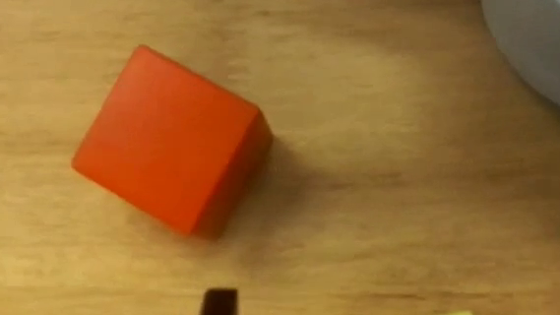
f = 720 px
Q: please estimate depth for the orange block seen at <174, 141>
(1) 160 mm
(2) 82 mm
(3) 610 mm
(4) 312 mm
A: (1)
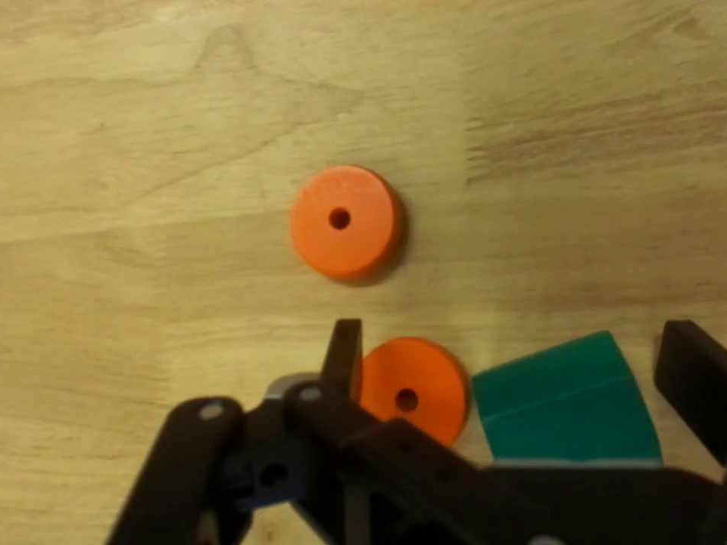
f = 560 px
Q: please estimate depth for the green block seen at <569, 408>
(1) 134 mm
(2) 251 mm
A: (1)
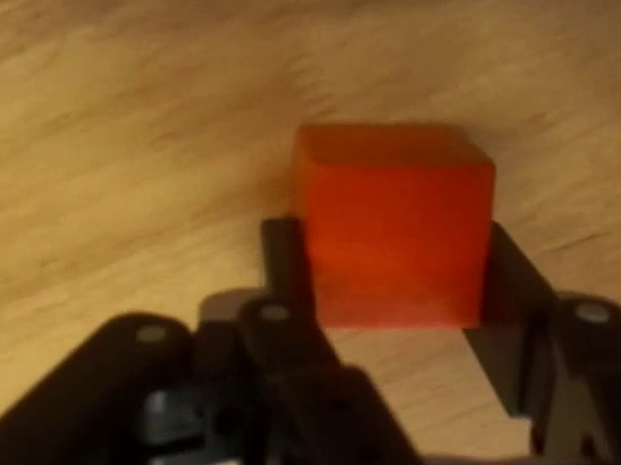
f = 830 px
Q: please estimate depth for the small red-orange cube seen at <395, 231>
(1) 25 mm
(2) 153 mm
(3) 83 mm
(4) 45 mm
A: (2)
